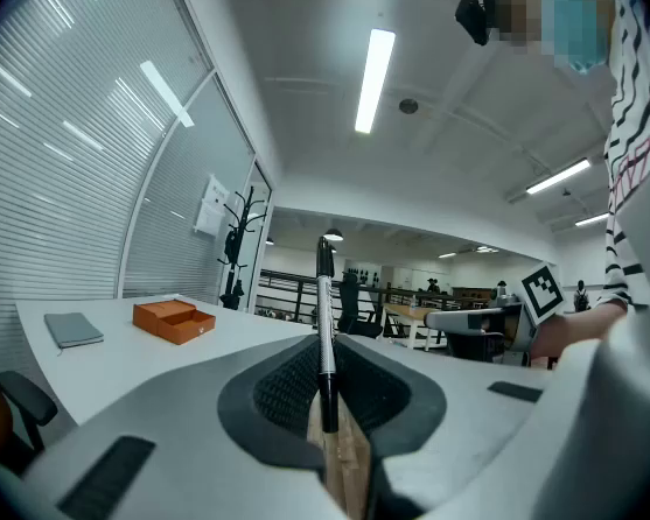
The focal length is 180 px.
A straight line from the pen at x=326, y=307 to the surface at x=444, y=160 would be 4.0 m long.
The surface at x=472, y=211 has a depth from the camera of 2.9 m.
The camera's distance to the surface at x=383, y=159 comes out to 3.0 m.
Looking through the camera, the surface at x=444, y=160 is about 2.7 m away.
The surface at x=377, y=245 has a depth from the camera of 4.6 m.
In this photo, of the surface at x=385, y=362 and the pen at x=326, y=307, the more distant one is the pen at x=326, y=307.
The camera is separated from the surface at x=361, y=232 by 4.6 m.
